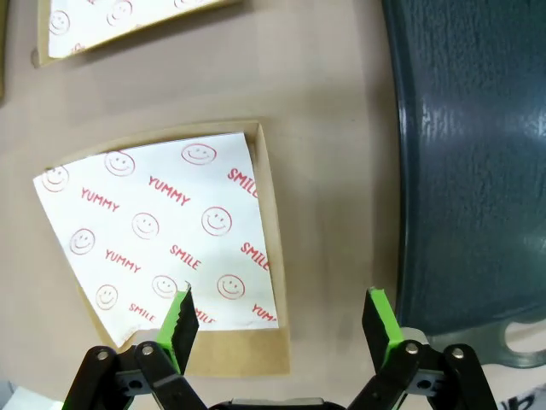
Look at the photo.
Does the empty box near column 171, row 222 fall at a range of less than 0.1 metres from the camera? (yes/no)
No
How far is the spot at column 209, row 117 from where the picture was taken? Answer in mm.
Roughly 165 millimetres
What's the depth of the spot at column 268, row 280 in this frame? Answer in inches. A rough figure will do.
Roughly 8 inches
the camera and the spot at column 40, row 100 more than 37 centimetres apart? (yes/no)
No
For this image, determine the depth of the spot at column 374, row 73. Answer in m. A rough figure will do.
Roughly 0.15 metres
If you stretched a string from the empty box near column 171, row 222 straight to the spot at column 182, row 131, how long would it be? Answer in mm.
Roughly 54 millimetres
